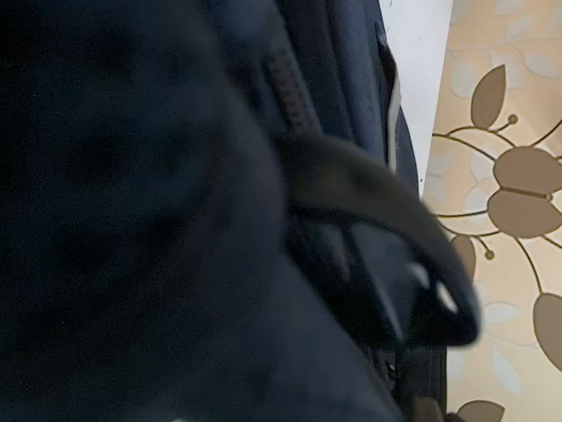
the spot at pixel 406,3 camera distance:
0.47 meters
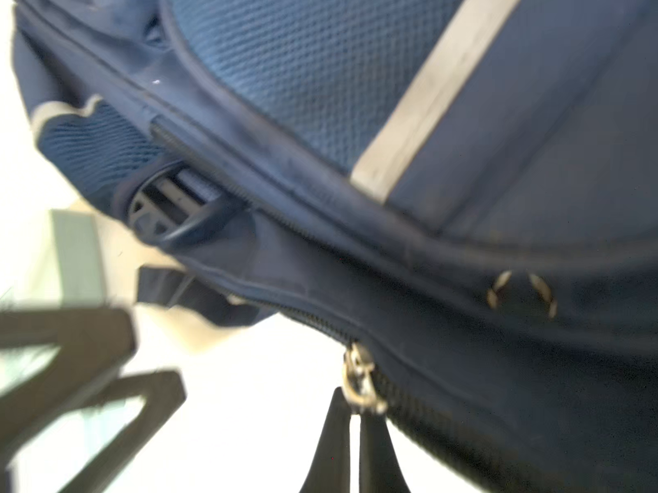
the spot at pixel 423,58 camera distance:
0.06 meters
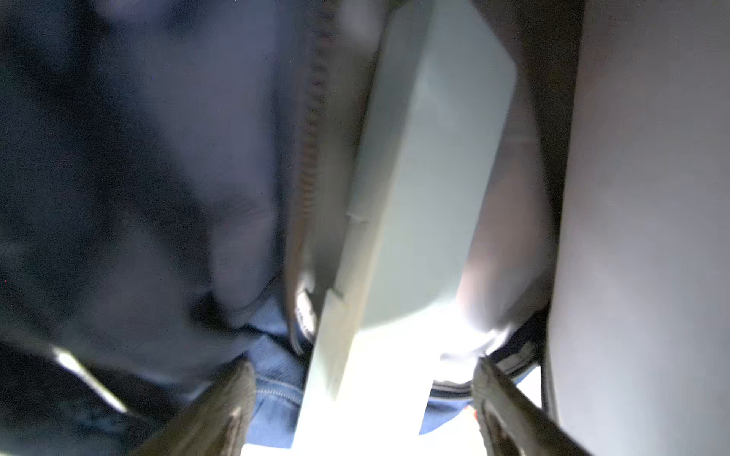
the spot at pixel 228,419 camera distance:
0.08 meters
